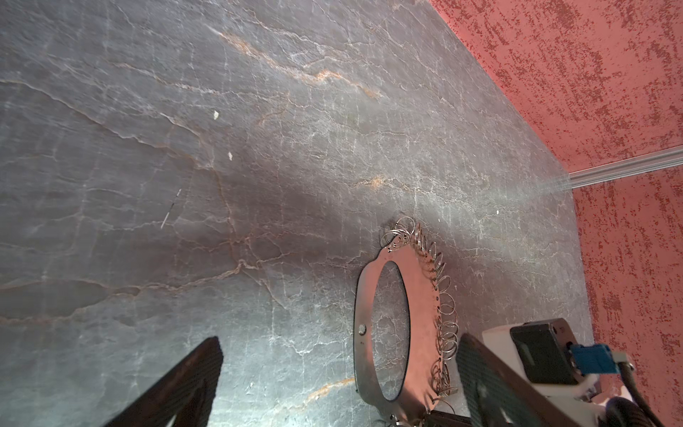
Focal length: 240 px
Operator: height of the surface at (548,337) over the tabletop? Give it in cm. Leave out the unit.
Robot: 11.1
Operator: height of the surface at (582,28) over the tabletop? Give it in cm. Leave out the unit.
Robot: 13.4
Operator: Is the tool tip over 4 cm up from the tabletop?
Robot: Yep
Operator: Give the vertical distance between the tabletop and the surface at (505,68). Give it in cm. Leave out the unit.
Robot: 2.0
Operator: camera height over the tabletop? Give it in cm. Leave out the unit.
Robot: 17.6
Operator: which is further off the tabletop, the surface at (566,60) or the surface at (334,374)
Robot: surface at (566,60)
